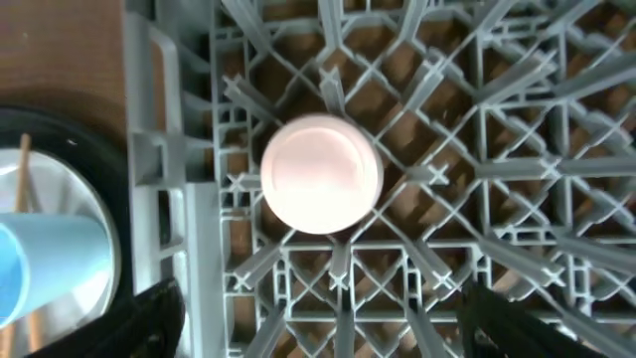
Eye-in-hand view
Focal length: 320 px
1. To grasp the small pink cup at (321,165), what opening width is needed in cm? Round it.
6 cm
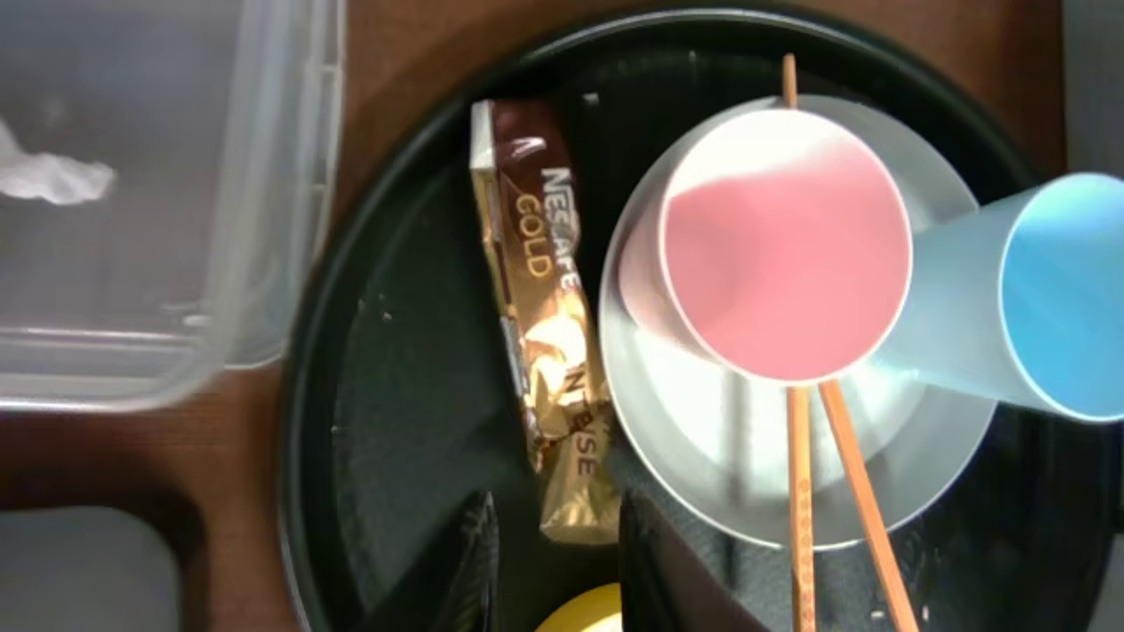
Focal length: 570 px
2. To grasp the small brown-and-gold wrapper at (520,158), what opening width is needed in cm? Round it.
3 cm
